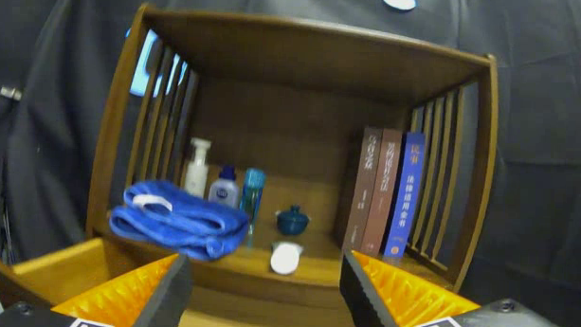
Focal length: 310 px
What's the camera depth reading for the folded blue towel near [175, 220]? The depth is 409 mm.
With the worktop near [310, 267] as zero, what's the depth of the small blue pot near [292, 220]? It's 162 mm farther away.
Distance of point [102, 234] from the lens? About 377 mm from the camera.
